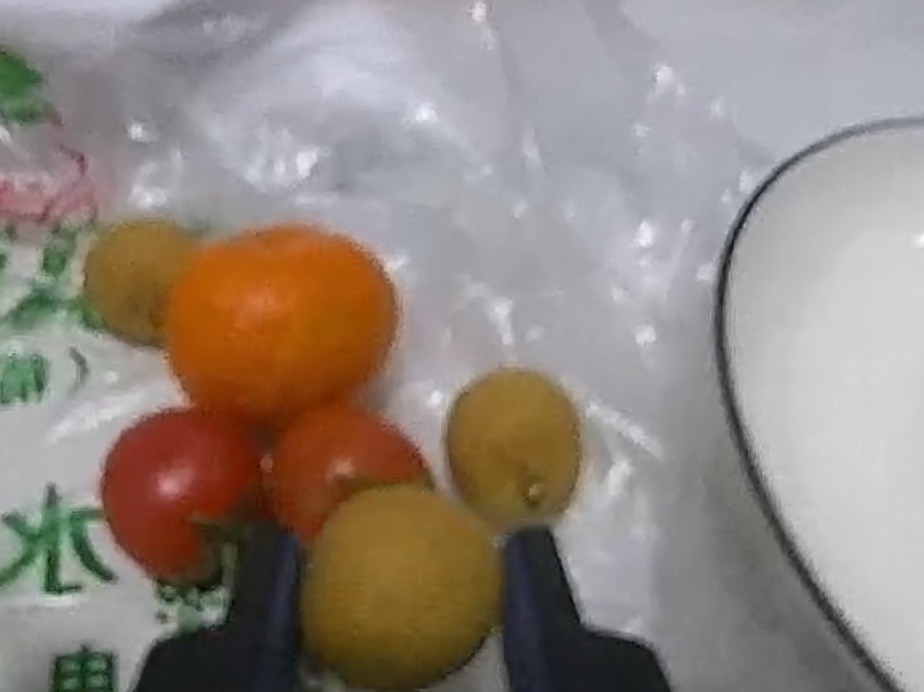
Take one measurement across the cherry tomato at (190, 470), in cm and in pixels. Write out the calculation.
Physical size ≈ 2.7 cm
Edges: (131, 557), (227, 417)
Apparent size = √((227 − 131)² + (557 − 417)²) = 170 px
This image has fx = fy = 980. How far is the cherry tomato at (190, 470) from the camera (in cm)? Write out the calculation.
Depth = focal length × physical size / apparent size = 980 × 2.7 / 170 = 15.6 cm
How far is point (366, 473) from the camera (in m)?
0.143
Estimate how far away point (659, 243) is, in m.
0.197
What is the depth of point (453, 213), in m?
0.196
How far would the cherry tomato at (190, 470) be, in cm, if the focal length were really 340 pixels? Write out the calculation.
Depth = focal length × physical size / apparent size = 340 × 2.7 / 170 = 5.4 cm
